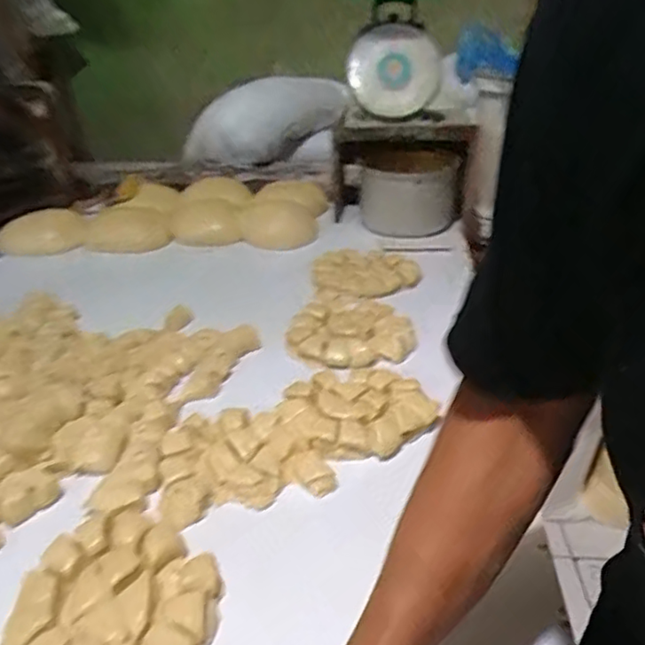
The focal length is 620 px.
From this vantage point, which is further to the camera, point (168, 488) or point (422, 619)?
point (168, 488)

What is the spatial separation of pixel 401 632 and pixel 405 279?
827mm

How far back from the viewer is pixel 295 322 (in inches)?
38.81

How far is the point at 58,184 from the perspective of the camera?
2.038 m

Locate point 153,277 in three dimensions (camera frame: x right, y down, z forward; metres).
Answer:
(-0.385, -0.102, 1.409)

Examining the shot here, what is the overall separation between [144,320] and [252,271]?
280mm

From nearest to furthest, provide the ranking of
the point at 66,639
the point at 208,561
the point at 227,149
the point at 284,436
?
the point at 66,639 → the point at 208,561 → the point at 284,436 → the point at 227,149

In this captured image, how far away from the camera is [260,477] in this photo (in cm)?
67.9

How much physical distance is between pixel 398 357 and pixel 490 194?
793 mm

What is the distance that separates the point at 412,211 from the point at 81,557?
96.0cm

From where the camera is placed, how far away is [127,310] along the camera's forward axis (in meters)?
1.354

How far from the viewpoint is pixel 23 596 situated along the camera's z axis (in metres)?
0.541

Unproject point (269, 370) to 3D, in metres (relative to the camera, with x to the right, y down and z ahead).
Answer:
(-0.081, 0.074, 0.940)

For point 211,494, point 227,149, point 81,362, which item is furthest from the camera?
point 227,149

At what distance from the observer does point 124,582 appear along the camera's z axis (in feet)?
1.826

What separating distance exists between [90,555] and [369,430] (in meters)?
0.339

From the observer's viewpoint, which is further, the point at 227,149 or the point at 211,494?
the point at 227,149

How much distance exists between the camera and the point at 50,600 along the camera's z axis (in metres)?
0.531

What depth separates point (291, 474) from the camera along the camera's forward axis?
2.278 feet

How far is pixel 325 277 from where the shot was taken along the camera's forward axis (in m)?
1.141

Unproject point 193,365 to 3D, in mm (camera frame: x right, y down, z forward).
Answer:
(-191, 65, 914)

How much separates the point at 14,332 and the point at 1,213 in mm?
1012

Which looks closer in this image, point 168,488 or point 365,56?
point 168,488
